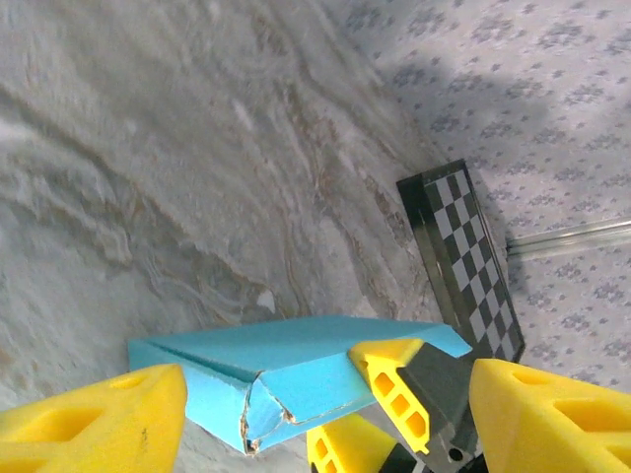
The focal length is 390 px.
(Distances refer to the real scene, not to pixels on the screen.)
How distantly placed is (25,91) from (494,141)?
66.4 centimetres

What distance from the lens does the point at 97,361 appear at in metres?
0.242

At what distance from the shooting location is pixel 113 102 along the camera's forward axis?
0.285m

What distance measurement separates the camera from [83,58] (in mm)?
276

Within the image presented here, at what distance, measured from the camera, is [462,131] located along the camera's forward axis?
0.674 metres

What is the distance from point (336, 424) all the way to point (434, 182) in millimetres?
414

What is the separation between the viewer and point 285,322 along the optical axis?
1.089 ft

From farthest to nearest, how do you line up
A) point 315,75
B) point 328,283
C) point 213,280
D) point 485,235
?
point 485,235
point 315,75
point 328,283
point 213,280

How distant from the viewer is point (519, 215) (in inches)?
33.48

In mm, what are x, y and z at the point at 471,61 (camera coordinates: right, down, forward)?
(220, -256, 559)

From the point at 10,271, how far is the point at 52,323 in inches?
1.49

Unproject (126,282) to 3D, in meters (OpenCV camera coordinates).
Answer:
(-0.133, 0.031, 0.265)

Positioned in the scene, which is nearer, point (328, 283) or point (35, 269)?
point (35, 269)

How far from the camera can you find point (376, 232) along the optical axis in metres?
0.500

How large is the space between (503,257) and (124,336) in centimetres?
78.6

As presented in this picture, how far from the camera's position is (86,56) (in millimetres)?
278

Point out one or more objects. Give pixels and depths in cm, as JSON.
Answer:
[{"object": "paper box", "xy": [286, 360], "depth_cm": 20.0}, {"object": "checkerboard", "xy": [463, 255], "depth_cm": 58.4}]

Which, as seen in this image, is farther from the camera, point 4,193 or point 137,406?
point 4,193
